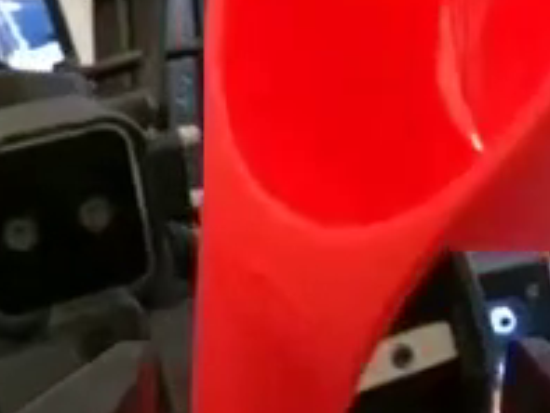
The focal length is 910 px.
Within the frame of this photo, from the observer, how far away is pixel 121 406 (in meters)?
0.086

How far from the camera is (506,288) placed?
209.2cm

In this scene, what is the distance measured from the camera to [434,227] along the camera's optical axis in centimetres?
9.0

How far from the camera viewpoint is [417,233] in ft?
0.302

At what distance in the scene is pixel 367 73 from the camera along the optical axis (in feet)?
0.432

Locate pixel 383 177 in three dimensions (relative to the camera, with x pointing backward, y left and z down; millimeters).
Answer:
(-125, -15, -4)

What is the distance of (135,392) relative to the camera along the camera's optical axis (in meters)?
0.090

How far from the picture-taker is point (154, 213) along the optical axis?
227mm

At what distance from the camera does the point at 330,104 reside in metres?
0.129

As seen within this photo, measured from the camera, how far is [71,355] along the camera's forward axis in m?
0.197

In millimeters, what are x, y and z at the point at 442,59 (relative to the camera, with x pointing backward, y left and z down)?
(-132, -24, -21)

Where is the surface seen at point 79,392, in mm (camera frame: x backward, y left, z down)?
(-88, 19, 18)
